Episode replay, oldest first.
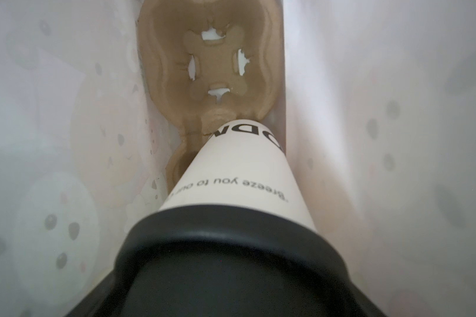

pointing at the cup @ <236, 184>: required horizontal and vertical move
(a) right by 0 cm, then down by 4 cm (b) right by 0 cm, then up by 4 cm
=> b
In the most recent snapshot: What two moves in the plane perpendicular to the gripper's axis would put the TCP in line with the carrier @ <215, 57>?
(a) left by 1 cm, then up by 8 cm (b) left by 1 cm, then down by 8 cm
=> a
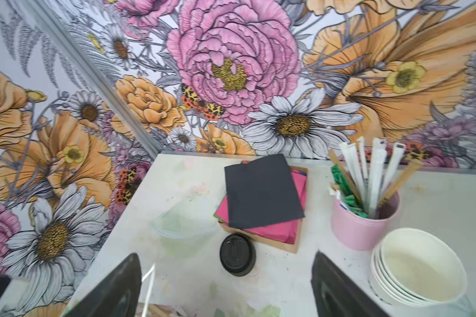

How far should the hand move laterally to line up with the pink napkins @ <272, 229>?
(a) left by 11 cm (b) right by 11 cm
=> b
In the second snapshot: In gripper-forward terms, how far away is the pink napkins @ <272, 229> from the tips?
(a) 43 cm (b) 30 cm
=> b
